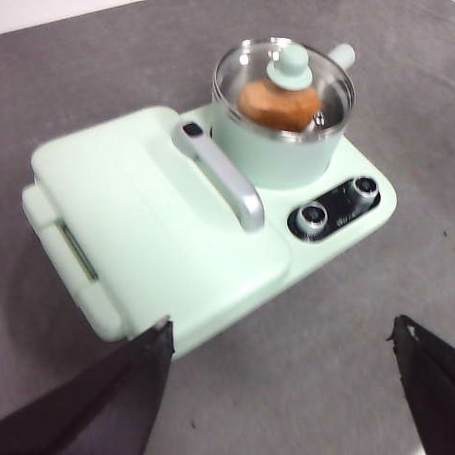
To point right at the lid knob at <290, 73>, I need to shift one centimetre to the right and six centimetres up.
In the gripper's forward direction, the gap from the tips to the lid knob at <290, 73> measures thirty-seven centimetres.
